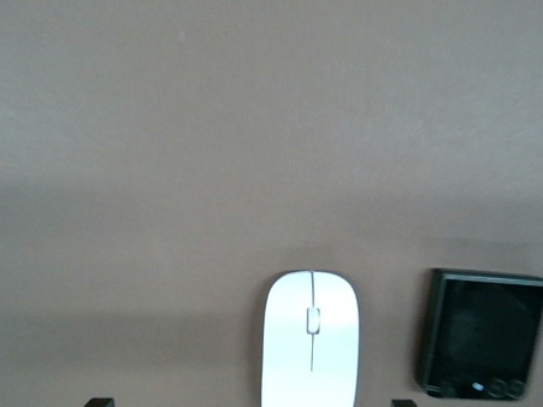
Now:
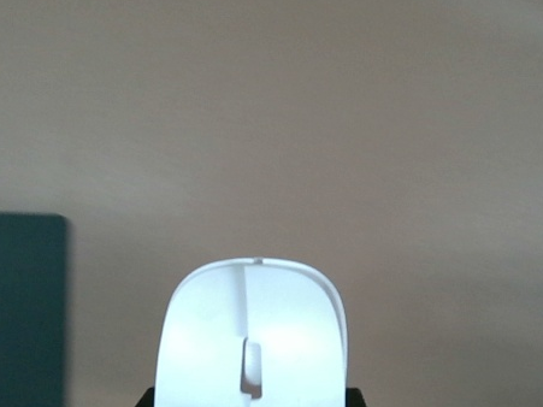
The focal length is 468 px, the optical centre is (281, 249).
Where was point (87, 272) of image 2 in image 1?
out of view
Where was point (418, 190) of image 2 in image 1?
out of view
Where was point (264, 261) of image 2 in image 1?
moved
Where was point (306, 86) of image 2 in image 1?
out of view
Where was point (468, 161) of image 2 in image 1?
out of view
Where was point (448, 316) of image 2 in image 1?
[118, 48]
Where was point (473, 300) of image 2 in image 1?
[149, 23]
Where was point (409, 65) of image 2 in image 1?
out of view
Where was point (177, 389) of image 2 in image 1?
moved
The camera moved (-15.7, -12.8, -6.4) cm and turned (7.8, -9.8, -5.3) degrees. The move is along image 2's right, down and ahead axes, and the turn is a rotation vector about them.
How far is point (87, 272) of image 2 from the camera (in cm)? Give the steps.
Same point in image 1: out of view, so can't triangulate
Estimated depth ≈ 36.1 cm
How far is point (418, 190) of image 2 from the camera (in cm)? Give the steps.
Same point in image 1: out of view, so can't triangulate
Estimated depth ≈ 33.9 cm
